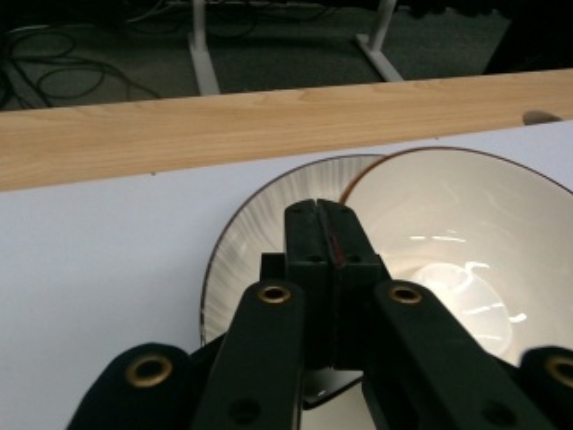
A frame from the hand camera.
estimated 3D distance, pixel x=400, y=307 to pixel x=312, y=341	2 cm
distance pixel x=333, y=223 to pixel x=332, y=323	3 cm
estimated depth of pixel x=333, y=223	10 cm
pixel x=360, y=412 vs pixel x=314, y=251 farther	pixel x=360, y=412
pixel x=400, y=307 depth estimate	7 cm
pixel x=326, y=300 distance from lens	8 cm
3D dist pixel x=314, y=251 to pixel x=360, y=412	12 cm
